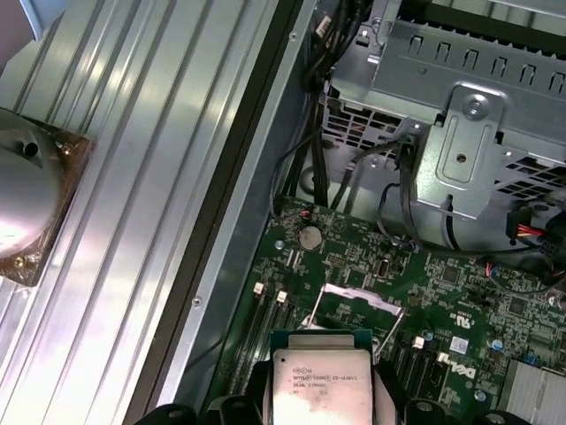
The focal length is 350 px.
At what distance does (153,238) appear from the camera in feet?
1.12

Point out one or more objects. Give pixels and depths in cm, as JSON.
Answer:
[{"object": "cpu", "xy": [320, 382], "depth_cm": 14.9}]

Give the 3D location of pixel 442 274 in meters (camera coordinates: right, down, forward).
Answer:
(0.138, 0.049, 0.299)

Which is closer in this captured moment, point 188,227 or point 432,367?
point 432,367

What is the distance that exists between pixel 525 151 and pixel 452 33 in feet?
0.31

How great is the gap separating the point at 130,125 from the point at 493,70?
320 millimetres

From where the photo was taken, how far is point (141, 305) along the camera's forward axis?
1.100ft

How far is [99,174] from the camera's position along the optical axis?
0.35 metres

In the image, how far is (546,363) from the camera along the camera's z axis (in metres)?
0.28

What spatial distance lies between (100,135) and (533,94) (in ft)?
1.22

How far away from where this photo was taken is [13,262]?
0.34 m

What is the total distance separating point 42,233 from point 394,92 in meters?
0.34

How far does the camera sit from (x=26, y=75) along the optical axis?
0.36 metres

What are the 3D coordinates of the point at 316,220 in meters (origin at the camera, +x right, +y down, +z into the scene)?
(0.030, 0.002, 0.309)

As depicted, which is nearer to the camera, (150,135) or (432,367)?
(432,367)

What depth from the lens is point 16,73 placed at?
0.36 metres

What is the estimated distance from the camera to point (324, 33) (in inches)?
9.01
